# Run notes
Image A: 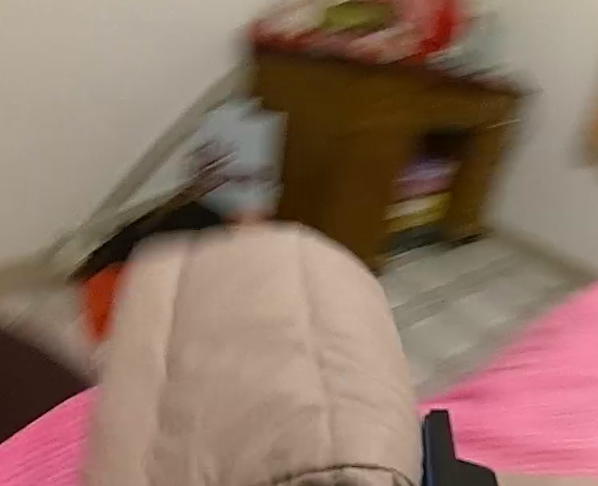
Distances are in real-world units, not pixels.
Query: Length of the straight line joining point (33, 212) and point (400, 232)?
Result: Approx. 1.27 m
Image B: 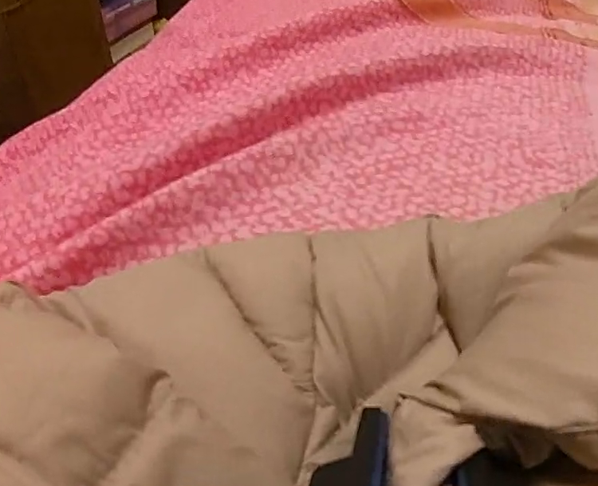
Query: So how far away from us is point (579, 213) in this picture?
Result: Approx. 0.11 m
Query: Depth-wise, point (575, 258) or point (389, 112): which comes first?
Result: Point (575, 258)
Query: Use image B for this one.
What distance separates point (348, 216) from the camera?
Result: Approx. 0.18 m
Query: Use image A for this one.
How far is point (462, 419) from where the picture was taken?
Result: Approx. 0.34 m
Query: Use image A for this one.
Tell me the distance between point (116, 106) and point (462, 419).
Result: Approx. 1.36 m
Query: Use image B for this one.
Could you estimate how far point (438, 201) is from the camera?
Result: Approx. 0.18 m
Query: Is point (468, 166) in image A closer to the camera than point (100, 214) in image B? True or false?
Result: False
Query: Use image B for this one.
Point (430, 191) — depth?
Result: Approx. 0.18 m
